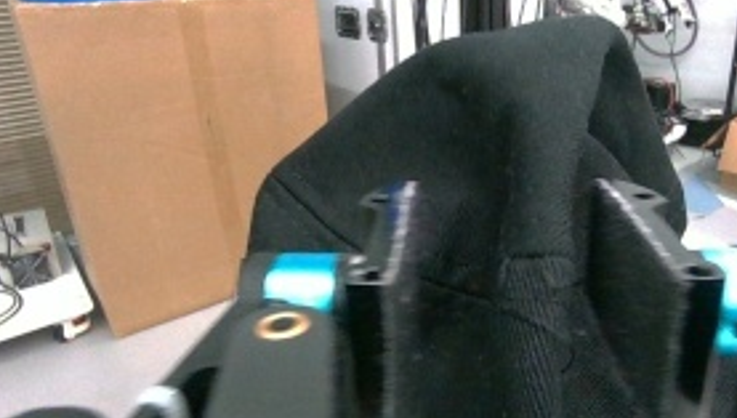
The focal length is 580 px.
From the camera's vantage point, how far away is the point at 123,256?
68.31 inches

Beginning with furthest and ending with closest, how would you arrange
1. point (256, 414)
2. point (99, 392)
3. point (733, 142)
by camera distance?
point (733, 142), point (99, 392), point (256, 414)

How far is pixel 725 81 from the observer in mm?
2781

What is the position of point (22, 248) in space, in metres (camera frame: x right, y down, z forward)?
(-1.071, 0.125, 1.967)

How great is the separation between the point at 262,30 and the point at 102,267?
2.621 feet

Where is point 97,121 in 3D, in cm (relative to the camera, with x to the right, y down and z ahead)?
(-69.0, -22.7, 159.3)

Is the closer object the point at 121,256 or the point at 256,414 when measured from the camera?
the point at 256,414

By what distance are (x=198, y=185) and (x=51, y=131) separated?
0.375m

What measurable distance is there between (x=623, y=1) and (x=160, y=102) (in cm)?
210.5

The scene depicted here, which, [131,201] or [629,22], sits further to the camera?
[629,22]

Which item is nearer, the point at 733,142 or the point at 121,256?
the point at 121,256

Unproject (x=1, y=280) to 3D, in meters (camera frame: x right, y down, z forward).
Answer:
(-1.110, 0.220, 1.927)

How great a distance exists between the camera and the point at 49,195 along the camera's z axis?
2.224 metres

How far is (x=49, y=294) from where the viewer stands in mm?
1878

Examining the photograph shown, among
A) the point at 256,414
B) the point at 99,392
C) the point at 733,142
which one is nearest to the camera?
the point at 256,414

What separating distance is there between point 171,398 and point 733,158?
269.1cm

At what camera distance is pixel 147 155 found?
166.6 centimetres

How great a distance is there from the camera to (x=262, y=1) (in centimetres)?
166.0

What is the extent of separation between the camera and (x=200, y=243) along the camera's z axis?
1.815m

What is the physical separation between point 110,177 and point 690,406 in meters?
1.736

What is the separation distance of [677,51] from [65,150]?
288.3 centimetres

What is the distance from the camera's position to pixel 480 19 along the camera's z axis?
1.171m

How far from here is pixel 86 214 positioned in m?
1.658
